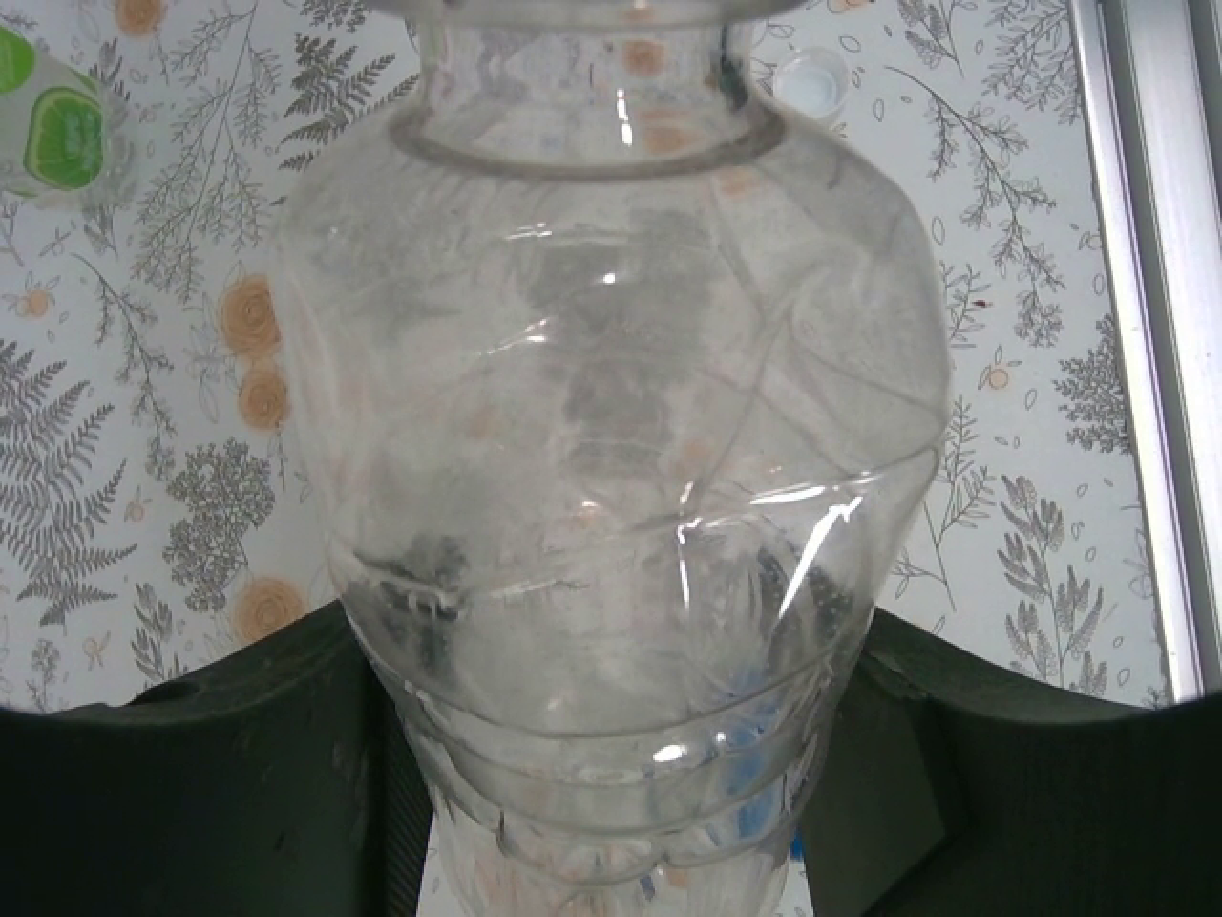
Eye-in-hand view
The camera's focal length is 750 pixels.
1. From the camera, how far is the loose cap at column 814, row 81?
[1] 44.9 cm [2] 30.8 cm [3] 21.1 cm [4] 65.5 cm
2
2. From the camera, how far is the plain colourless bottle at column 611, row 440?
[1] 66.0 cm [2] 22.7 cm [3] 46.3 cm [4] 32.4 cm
4
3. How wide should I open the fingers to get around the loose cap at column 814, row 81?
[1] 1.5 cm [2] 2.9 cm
2
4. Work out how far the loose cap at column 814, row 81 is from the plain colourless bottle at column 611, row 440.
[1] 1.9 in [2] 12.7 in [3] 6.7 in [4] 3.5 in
3
